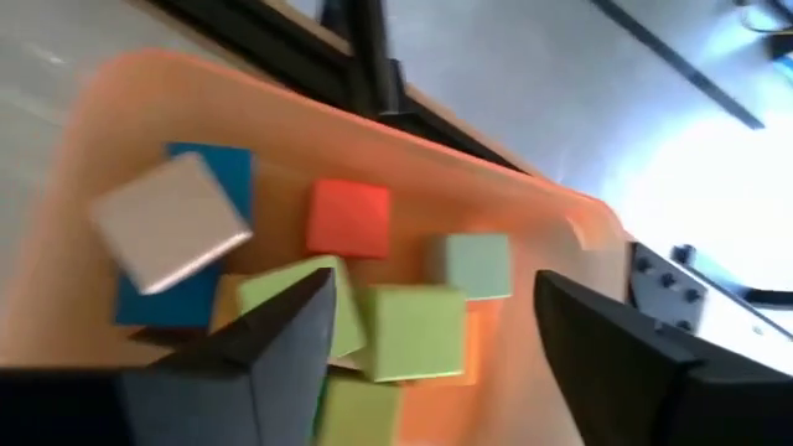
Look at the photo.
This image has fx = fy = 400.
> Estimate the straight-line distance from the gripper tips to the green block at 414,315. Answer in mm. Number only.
38
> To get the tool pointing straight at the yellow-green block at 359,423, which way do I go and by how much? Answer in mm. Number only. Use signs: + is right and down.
-23, +58
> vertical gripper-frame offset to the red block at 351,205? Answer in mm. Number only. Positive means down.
-5
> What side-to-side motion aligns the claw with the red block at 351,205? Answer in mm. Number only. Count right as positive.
-28
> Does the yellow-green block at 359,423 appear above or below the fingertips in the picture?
below
